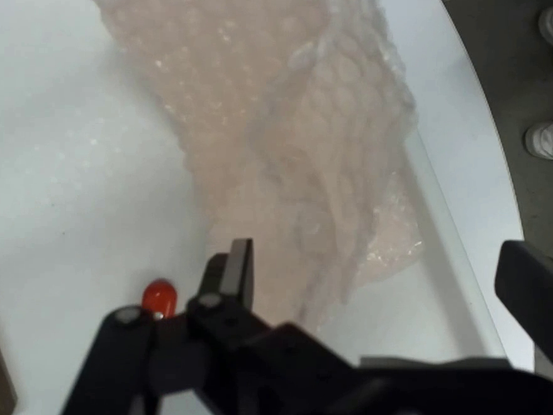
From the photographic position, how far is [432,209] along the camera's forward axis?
0.267m

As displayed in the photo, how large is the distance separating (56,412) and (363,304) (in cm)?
17.6

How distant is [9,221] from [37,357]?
0.070m

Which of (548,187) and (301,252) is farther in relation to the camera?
(548,187)

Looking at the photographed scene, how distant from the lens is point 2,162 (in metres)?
0.230

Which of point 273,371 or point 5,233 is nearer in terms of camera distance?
point 273,371

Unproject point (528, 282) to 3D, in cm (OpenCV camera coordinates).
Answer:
(7.9, 2.3, 14.4)

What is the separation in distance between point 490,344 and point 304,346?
238mm

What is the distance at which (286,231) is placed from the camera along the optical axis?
9.76 inches

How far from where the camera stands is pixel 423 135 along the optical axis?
293 millimetres

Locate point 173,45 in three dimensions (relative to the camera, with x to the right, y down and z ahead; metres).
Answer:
(-0.053, -0.083, 0.236)

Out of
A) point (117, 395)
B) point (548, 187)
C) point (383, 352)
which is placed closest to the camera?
point (117, 395)

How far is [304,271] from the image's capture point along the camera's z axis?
0.247m

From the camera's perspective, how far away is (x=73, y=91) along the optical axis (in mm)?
235

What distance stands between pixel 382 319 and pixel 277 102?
0.147 meters

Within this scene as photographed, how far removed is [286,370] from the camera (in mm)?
87

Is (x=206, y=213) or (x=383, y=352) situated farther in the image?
(x=383, y=352)

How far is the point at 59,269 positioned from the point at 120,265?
0.029 meters

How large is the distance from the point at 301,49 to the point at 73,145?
127mm

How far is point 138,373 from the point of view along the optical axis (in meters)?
0.091

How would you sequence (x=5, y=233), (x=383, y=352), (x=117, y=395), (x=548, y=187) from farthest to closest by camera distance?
1. (x=548, y=187)
2. (x=383, y=352)
3. (x=5, y=233)
4. (x=117, y=395)

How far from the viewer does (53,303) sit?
0.781ft

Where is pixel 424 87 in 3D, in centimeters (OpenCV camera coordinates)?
(9.5, -7.7, 29.2)
